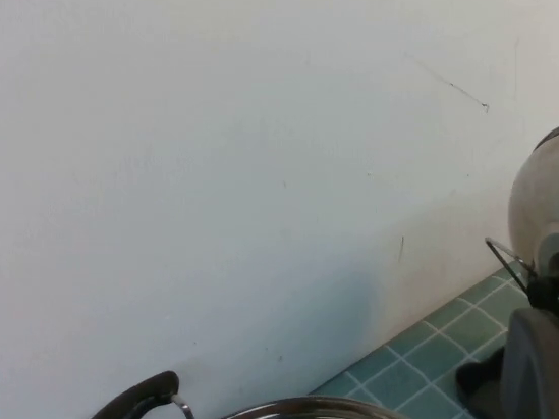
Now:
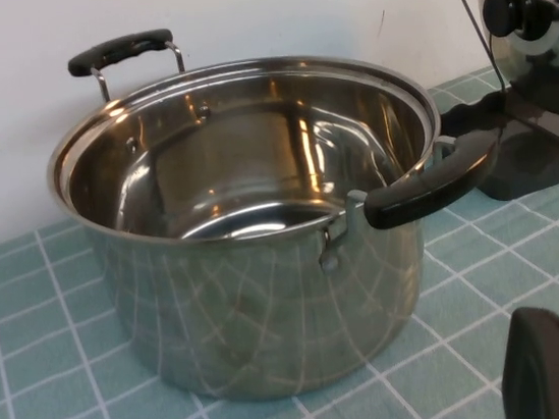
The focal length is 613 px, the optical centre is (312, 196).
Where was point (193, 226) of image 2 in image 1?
out of view
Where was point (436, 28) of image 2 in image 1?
[456, 246]
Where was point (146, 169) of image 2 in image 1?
out of view
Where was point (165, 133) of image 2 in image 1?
out of view
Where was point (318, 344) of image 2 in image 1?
out of view
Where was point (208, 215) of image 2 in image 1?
out of view
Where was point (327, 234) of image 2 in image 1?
out of view
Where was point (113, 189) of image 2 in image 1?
out of view
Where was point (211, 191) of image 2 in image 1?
out of view
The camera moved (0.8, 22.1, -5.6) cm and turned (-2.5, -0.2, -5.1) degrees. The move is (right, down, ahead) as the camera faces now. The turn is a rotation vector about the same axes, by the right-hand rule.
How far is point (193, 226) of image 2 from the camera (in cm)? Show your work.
Match in image 1: out of view, so can't triangulate
Estimated depth ~ 49.5 cm
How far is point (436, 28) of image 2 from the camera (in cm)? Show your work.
Match in image 1: (456, 246)
Lens distortion: small
Corrected for the turn = (456, 246) rotated by (2.5, 0.2, 5.1) degrees = (454, 232)
Disparity in y = 232 - 28 = 204 px
Pixels from centre = 232 - 196 = 36 px
Depth = (focal length * move down - pixels from centre * move ahead) / disparity = (613 * 22.1 - 36 * (-5.6)) / 204 = (13547.3 - (-201.6)) / 204 = 13748.9 / 204 = 67.4 cm
